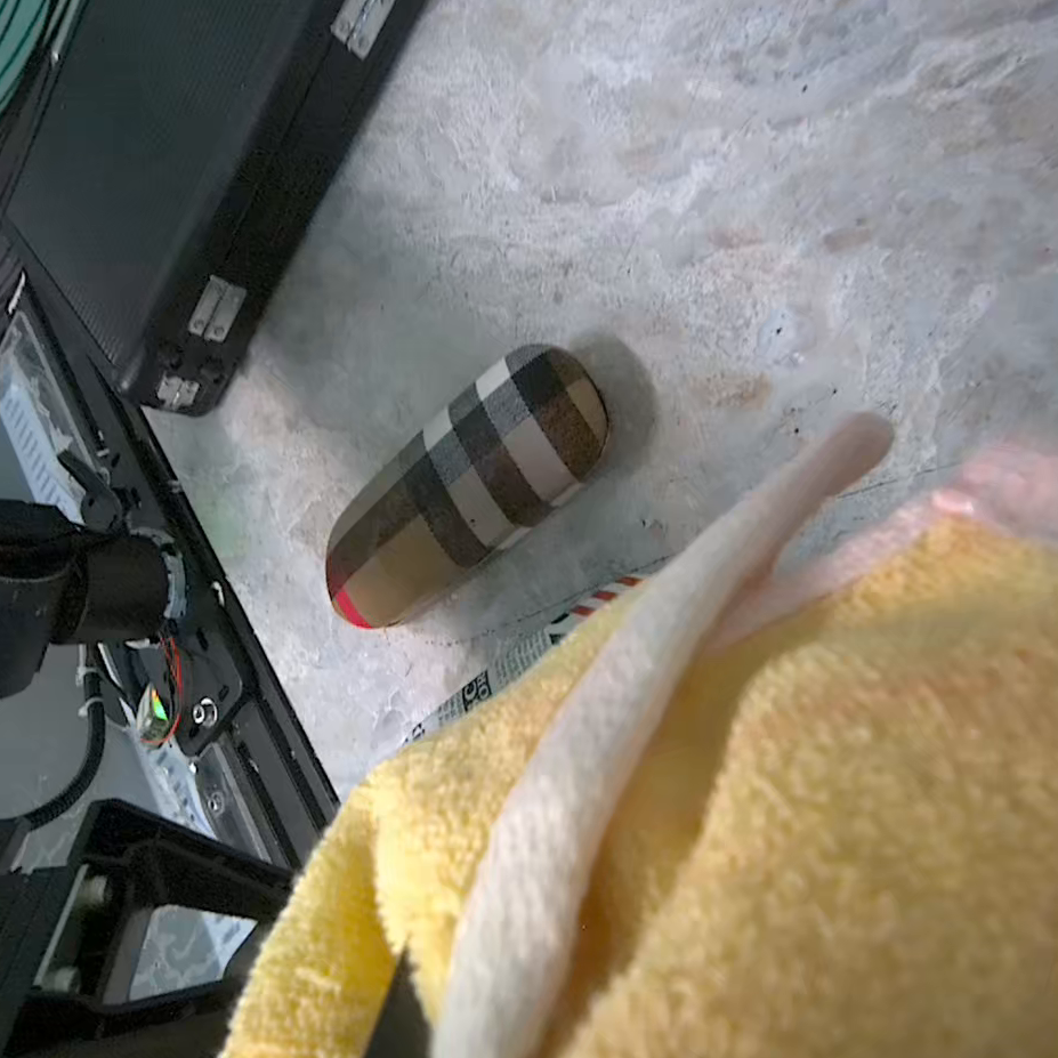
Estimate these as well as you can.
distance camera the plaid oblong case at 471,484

Roughly 32.8 centimeters from the viewpoint.

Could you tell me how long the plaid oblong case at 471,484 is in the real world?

I'd put the plaid oblong case at 471,484 at 15.6 centimeters.

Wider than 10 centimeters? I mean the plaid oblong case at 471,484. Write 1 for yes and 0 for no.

0

